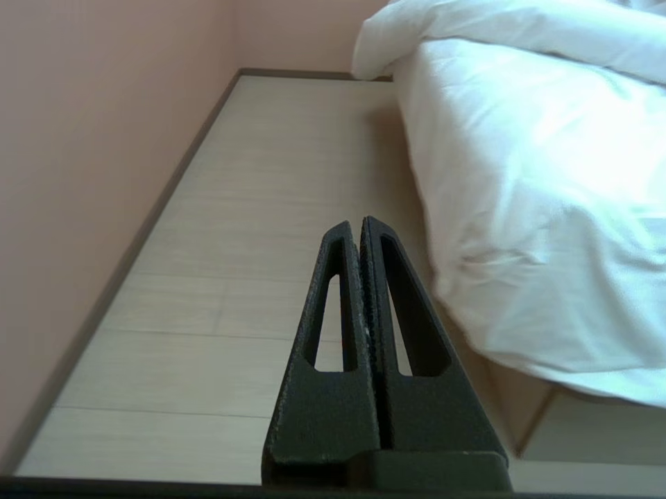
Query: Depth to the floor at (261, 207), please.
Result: 143.4 centimetres.
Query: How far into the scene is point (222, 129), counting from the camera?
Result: 191.1 centimetres.
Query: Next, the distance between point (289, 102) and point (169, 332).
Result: 151.7 centimetres.
